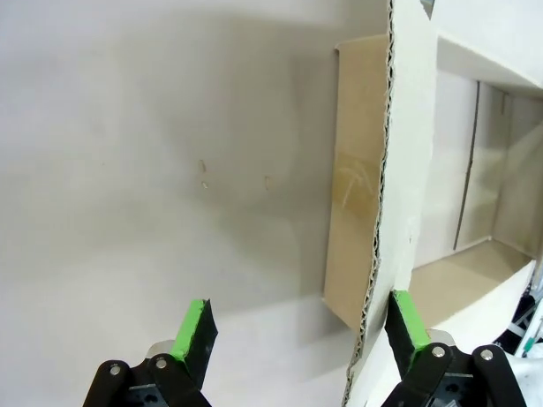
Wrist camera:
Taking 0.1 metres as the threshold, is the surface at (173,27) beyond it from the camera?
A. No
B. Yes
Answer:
B
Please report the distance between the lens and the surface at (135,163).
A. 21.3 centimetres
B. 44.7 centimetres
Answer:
A
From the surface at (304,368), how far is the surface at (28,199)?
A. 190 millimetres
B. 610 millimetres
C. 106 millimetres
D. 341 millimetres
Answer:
D
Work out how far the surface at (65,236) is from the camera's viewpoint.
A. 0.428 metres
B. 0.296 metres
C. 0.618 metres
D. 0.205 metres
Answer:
D
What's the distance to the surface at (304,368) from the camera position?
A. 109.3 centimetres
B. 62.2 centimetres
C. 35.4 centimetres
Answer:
C
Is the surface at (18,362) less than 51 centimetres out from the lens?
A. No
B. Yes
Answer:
B
